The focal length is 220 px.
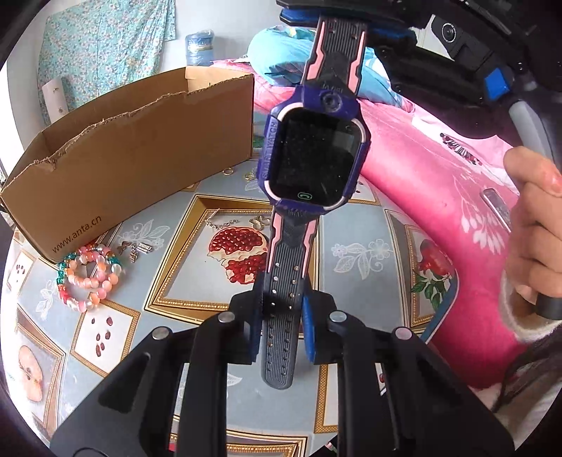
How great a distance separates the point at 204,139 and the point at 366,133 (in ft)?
0.655

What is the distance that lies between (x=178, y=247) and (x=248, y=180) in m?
0.113

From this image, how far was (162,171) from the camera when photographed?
20.6 cm

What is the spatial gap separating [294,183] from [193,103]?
6.80 inches

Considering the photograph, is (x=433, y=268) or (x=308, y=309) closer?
(x=308, y=309)

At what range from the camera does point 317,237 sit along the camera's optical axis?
0.650 ft

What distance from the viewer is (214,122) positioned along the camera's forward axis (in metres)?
0.215

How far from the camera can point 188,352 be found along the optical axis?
0.066 metres

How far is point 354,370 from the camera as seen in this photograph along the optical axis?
52 mm

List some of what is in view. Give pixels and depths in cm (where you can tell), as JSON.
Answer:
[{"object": "fruit-patterned tablecloth", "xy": [365, 225], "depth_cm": 21.1}, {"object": "chain", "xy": [224, 225]}, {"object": "open cardboard box", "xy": [133, 150], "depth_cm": 16.6}]

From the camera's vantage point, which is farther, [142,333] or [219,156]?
[219,156]

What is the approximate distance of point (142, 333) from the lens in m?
0.124

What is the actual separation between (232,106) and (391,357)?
258mm

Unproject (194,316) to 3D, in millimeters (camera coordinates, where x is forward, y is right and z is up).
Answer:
(142, -66, -69)

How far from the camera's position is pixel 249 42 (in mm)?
1601

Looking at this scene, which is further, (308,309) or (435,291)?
(435,291)

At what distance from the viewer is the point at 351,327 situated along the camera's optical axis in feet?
0.237

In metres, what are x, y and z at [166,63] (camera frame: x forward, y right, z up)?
(1.358, -1.074, 1.471)
